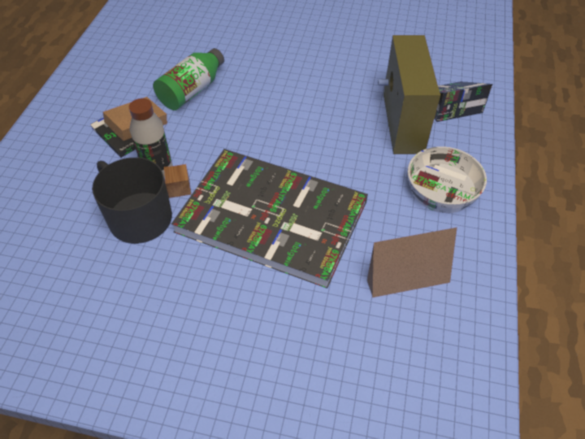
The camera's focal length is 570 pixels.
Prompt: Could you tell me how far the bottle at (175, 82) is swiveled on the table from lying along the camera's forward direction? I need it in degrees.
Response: 37°

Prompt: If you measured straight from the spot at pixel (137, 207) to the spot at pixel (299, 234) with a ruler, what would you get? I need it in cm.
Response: 20.6 centimetres

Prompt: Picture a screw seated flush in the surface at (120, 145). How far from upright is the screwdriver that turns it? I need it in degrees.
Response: 1°

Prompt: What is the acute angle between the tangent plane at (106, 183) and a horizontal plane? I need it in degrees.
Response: 89°

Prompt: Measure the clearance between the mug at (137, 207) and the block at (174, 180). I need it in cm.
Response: 0.5 centimetres

